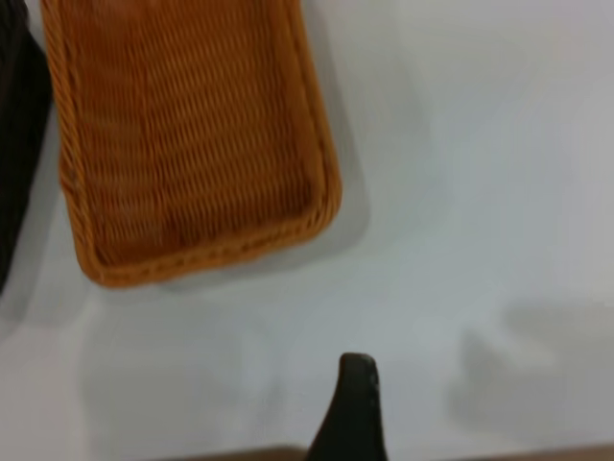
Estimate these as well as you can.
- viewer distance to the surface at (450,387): 42.7 centimetres
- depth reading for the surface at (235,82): 51.0 centimetres
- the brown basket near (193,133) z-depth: 51.0 centimetres
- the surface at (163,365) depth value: 49.0 centimetres
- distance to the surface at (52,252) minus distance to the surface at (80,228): 8.8 centimetres
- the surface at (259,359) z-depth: 46.8 centimetres
